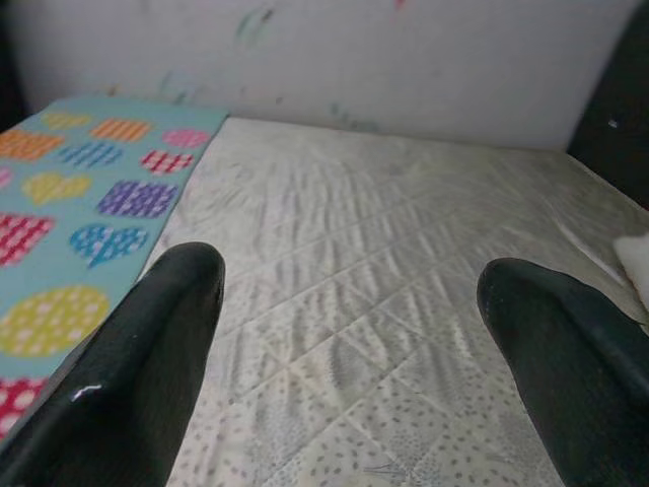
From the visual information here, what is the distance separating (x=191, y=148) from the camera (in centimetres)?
104.8

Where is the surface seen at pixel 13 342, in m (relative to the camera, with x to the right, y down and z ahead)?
(-0.402, 0.125, 0.519)

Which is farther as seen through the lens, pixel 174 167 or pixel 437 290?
pixel 174 167

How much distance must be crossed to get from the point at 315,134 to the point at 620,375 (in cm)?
125.3

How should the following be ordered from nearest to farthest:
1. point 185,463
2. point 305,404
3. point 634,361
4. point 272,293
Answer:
point 634,361 → point 185,463 → point 305,404 → point 272,293

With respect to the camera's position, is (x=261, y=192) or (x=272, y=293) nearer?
(x=272, y=293)

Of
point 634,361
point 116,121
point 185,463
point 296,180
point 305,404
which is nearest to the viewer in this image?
point 634,361

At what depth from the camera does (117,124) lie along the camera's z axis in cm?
109.6

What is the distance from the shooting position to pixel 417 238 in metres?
0.845

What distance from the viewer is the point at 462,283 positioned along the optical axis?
0.746m

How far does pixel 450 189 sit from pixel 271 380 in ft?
2.434

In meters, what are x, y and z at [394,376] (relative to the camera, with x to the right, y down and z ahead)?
(0.085, 0.178, 0.553)

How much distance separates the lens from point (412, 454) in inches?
18.42

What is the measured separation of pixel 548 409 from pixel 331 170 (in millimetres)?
1004

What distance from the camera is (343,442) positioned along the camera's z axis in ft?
1.537

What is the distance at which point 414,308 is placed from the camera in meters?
0.670

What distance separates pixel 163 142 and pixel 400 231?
25.42 inches

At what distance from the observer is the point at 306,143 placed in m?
1.193

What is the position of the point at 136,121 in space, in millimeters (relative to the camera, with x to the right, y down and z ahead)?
(-536, -336, 1126)

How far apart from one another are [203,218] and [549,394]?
785 mm

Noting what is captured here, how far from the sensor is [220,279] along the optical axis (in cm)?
9.8

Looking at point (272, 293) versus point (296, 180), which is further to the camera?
point (296, 180)

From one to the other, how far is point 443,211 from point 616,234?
1.385ft
